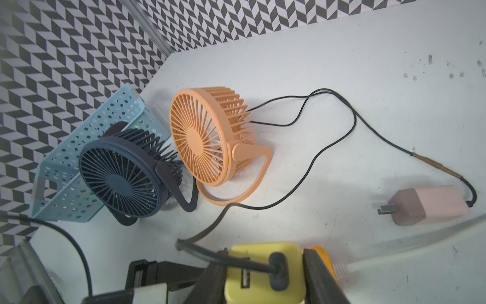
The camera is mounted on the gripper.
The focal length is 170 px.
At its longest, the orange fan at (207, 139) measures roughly 16.0 centimeters.
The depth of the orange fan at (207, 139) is 20.9 centimeters.
